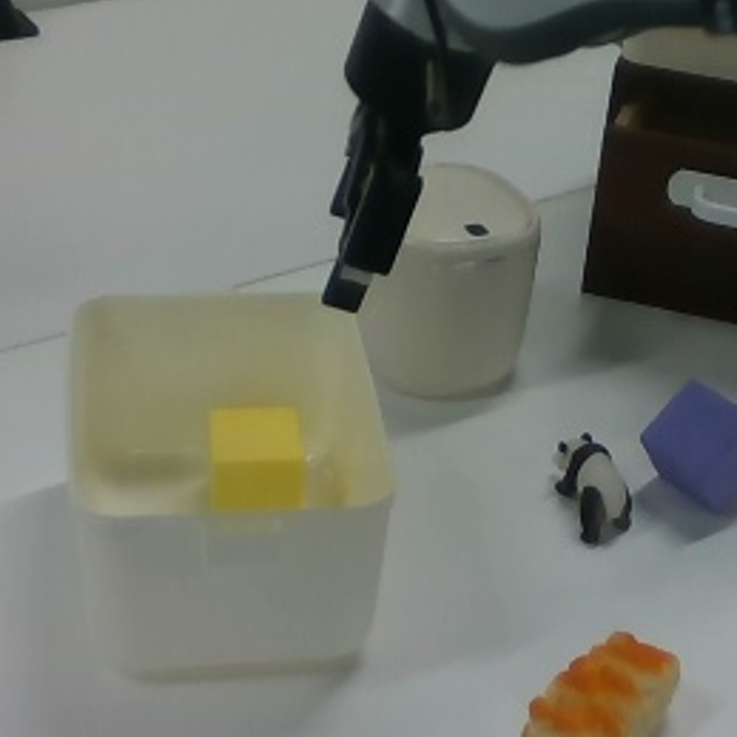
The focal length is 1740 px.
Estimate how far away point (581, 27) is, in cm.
72.1
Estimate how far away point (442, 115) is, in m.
0.91
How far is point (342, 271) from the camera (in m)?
0.94
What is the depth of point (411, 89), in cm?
89.3
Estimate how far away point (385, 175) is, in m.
0.89
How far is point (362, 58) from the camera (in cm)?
90.2
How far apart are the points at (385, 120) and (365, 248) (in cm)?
6.8
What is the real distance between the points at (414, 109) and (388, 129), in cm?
1.9
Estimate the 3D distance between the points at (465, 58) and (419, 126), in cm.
4.3
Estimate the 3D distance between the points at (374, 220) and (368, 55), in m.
0.09
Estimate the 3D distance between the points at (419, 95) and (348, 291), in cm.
11.9
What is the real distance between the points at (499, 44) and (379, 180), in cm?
16.2
